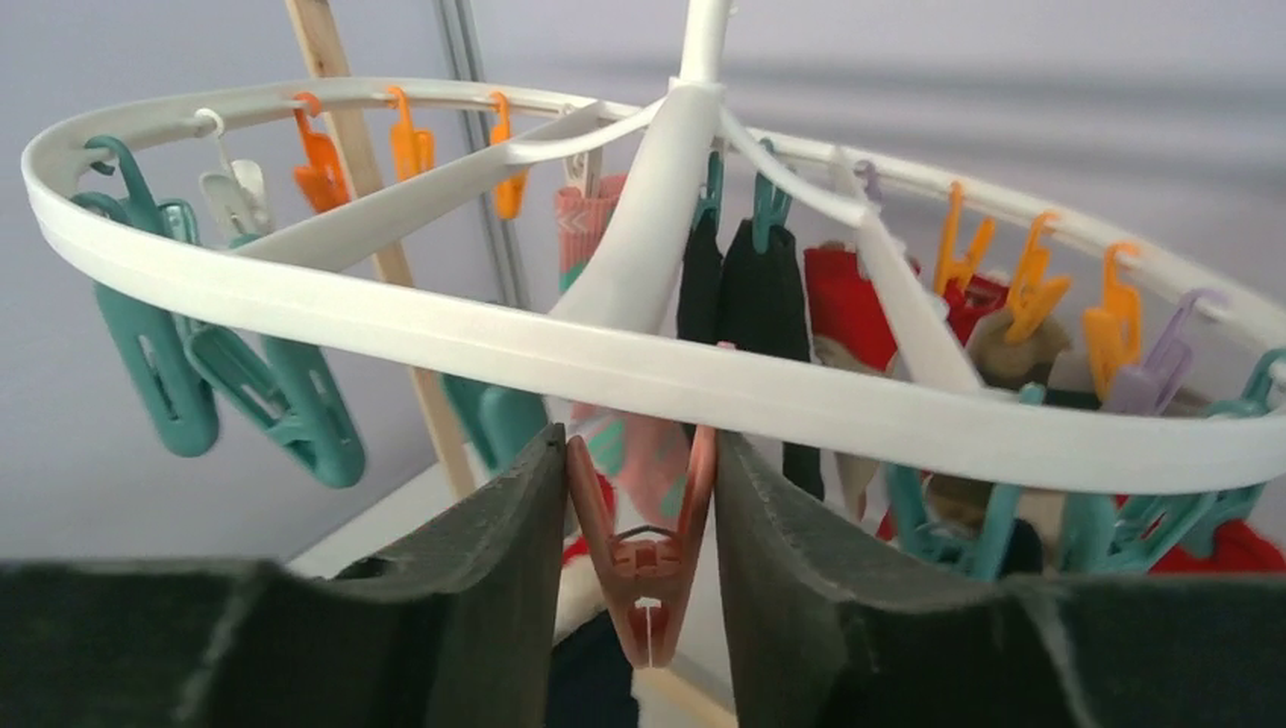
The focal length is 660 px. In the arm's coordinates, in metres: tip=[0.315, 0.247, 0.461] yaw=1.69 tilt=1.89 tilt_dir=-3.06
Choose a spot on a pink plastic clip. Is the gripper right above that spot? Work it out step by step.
Pink plastic clip: pixel (649, 577)
Going straight down, the gripper lands at: (641, 438)
Offset right in the picture ~ 0.000 m
Offset up in the picture ~ -0.023 m
Picture right, in the arm's axes = (cos(yaw), sin(yaw)) = (cos(1.69), sin(1.69)) = (-0.119, 0.993)
Picture up, in the arm's axes = (-sin(yaw), cos(yaw)) = (-0.993, -0.119)
Move = offset right * picture right + offset up * picture up = 0.000 * (-0.119, 0.993) + (-0.023) * (-0.993, -0.119) = (0.023, 0.003) m
New position = tip + move = (0.315, 0.247) + (0.023, 0.003) = (0.338, 0.250) m
Length of the move = sqrt(0.023**2 + 0.003**2) = 0.023 m
Lined up (within 0.02 m)? 0.023 >= 0.02, so no
